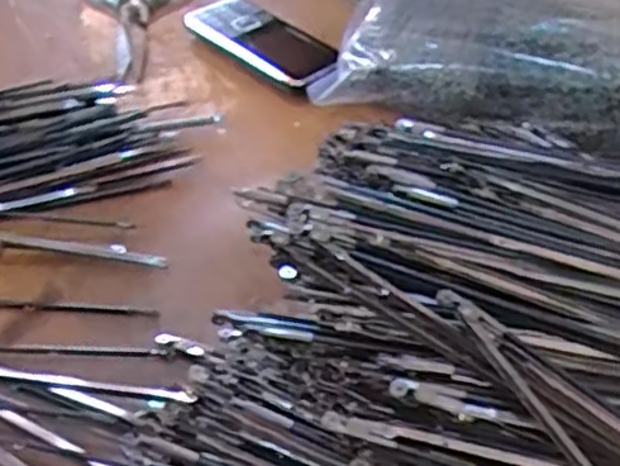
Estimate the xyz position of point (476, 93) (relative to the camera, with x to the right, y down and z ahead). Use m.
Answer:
(0.103, -0.087, 0.471)

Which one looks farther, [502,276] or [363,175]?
[363,175]

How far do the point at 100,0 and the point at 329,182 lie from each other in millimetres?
372

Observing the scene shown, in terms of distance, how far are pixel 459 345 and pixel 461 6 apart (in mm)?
273

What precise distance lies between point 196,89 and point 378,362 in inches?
11.19

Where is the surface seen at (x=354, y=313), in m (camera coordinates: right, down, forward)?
(0.018, 0.032, 0.309)

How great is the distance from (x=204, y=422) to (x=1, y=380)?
0.093 m

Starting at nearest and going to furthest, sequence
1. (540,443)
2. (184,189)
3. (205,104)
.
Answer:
(540,443)
(184,189)
(205,104)

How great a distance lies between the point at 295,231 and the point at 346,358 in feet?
0.184

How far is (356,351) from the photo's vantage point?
30.1 cm

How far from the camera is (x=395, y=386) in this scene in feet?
0.954

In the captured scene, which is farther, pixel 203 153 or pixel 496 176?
pixel 203 153

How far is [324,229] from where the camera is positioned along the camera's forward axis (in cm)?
31.7

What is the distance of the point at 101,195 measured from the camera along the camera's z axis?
439 mm

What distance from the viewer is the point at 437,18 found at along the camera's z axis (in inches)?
19.12

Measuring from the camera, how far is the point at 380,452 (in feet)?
0.935

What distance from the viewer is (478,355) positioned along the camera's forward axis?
11.42 inches

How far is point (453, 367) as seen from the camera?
0.961 ft

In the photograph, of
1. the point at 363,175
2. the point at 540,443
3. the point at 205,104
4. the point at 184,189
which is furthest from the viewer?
the point at 205,104

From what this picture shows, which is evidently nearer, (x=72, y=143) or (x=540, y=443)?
(x=540, y=443)

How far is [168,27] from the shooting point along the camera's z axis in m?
0.579

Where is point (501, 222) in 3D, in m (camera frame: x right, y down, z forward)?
(0.081, -0.005, 0.322)

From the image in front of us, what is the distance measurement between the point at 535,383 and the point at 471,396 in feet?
0.081
